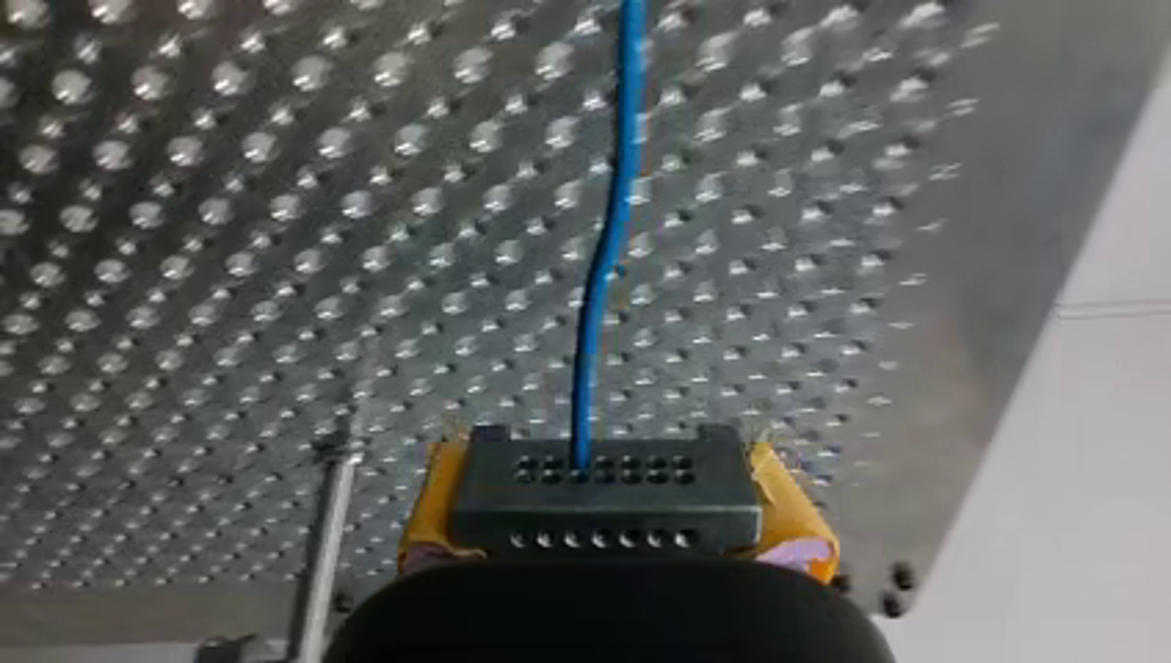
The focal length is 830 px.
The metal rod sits 275 millimeters from the camera.
